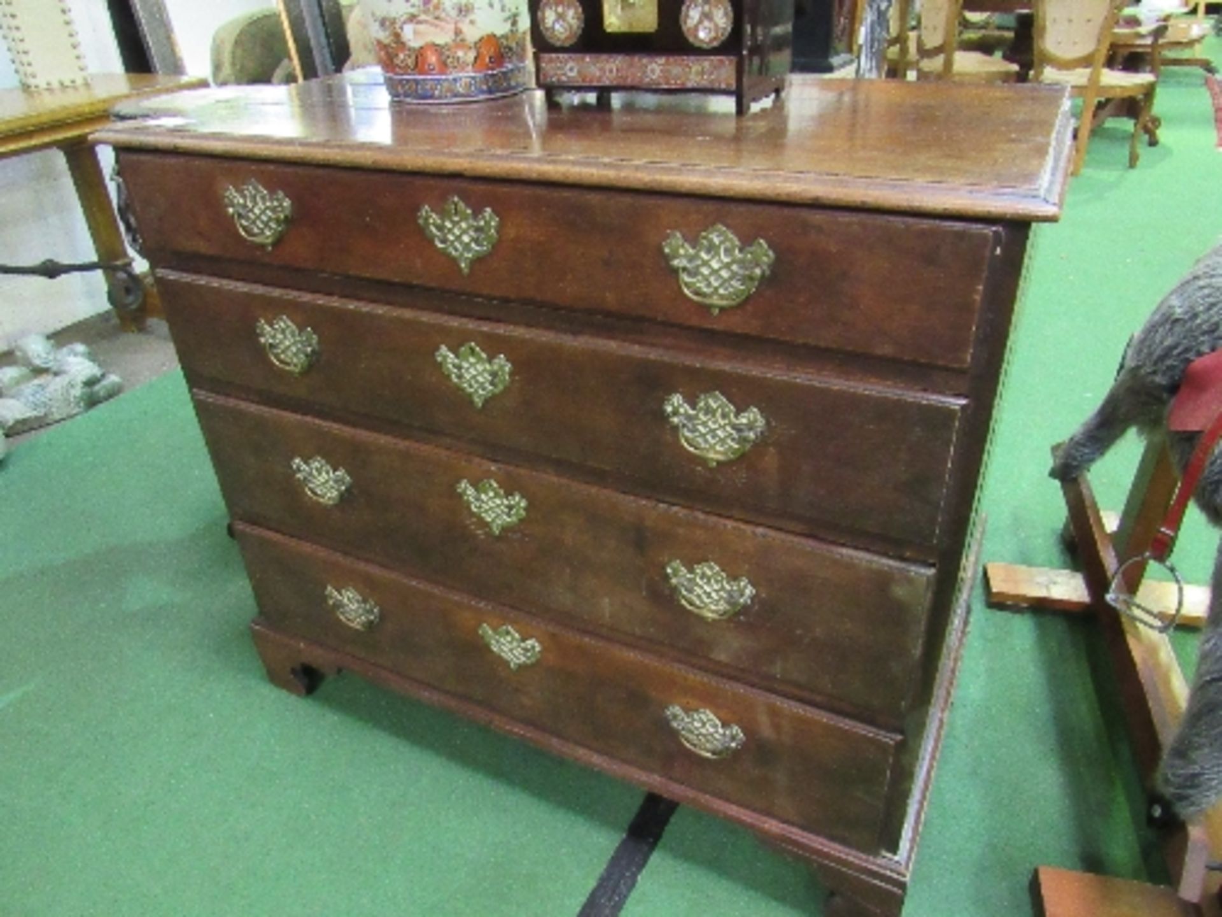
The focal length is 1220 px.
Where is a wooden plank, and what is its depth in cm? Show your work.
Position in the image: (1078, 597)
Opposite edges: (985, 582), (1207, 607)
Size in the image = √((1207 - 985)² + (607 - 582)²) = 223 px
Actual size ≈ 34.7 cm
Depth = focal length · actual size / size in the image = 1220 · 34.7 / 223 = 189.8 cm
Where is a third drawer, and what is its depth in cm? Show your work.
Position in the image: (587, 558)
Opposite edges: (208, 442), (916, 649)
Size in the image = √((916 - 208)² + (649 - 442)²) = 738 px
Actual size ≈ 82.9 cm
Depth = focal length · actual size / size in the image = 1220 · 82.9 / 738 = 137.0 cm
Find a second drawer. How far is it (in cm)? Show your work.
Position in the image: (592, 409)
Opposite edges: (170, 317), (946, 482)
Size in the image = √((946 - 170)² + (482 - 317)²) = 793 px
Actual size ≈ 81.8 cm
Depth = focal length · actual size / size in the image = 1220 · 81.8 / 793 = 125.8 cm
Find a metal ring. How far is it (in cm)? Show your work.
Position in the image: (1135, 605)
Opposite edges: (1114, 574), (1178, 619)
Size in the image = √((1178 - 1114)² + (619 - 574)²) = 78 px
Actual size ≈ 9.7 cm
Depth = focal length · actual size / size in the image = 1220 · 9.7 / 78 = 151.7 cm
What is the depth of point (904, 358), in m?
1.10
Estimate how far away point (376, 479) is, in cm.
150.6
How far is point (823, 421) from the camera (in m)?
1.16
